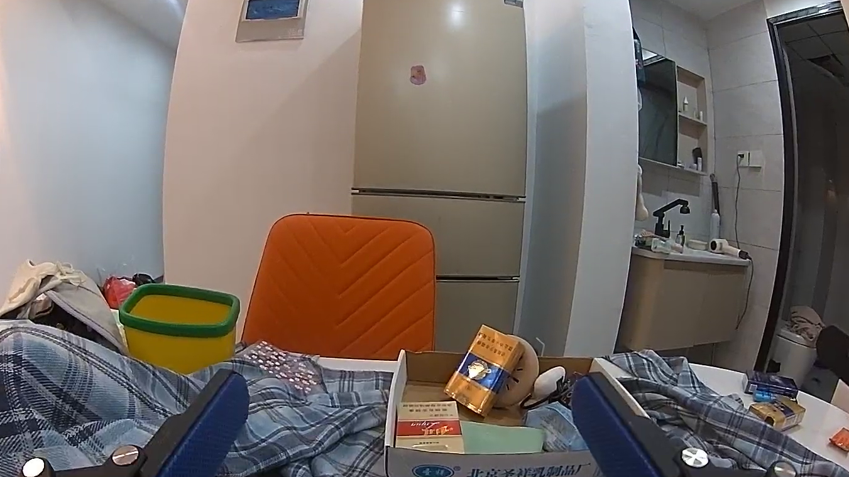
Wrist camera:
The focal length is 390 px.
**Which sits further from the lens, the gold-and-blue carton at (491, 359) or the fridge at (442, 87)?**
The fridge is further away.

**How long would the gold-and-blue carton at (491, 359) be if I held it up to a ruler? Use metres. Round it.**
Maybe 0.09 m.

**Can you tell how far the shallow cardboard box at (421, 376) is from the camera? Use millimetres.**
Roughly 437 mm.

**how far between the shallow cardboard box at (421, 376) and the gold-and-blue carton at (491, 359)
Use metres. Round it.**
About 0.09 m apart.

